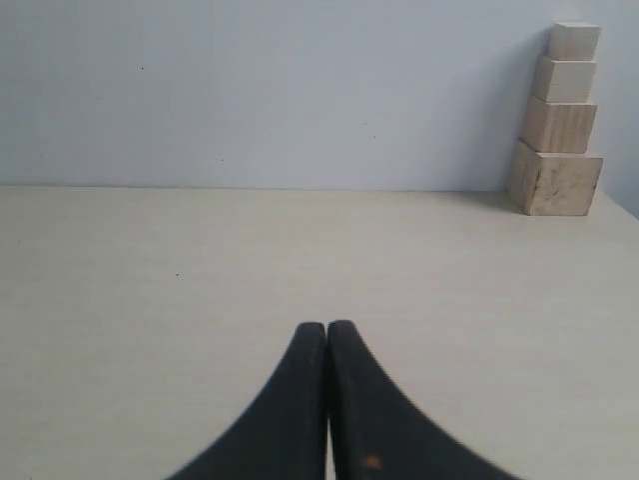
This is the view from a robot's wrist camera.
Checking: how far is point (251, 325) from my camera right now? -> 43.7 centimeters
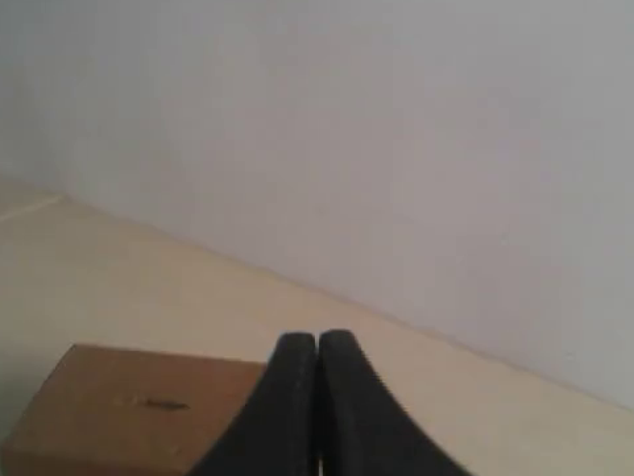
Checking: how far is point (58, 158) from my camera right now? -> 107.5 centimeters
